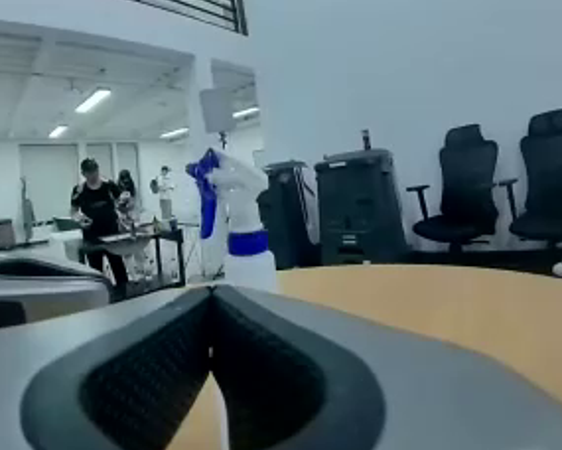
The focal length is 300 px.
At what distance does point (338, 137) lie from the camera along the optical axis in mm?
2613

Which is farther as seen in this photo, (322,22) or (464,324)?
(322,22)

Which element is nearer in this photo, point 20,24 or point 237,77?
point 20,24

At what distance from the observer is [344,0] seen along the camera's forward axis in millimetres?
2197

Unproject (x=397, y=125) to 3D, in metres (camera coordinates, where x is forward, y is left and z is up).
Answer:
(2.322, -0.973, 0.769)

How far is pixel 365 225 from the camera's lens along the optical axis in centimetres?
203.1

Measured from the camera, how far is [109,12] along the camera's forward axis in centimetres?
167.8

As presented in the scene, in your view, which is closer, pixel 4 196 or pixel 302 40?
pixel 302 40

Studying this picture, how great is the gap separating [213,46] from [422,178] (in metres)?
2.255

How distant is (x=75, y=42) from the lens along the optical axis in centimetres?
176.7

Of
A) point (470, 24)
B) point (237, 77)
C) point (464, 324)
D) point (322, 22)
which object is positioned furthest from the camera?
point (237, 77)

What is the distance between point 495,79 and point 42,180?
6.595m

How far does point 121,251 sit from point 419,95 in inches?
102.99

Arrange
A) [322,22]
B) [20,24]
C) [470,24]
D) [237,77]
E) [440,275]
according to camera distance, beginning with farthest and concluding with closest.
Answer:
[237,77], [322,22], [470,24], [20,24], [440,275]

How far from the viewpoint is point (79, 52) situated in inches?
78.63

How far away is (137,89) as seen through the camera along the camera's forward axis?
3.205m

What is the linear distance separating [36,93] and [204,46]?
87.32 inches

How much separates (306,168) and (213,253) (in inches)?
44.20

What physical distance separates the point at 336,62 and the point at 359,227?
149.8cm

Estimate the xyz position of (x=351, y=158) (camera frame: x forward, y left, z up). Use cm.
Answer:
(200.7, -49.1, 43.3)

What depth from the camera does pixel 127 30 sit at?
182.7 cm

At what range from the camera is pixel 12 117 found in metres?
3.067

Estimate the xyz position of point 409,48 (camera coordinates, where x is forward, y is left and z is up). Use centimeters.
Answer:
(208.0, -109.1, 134.1)
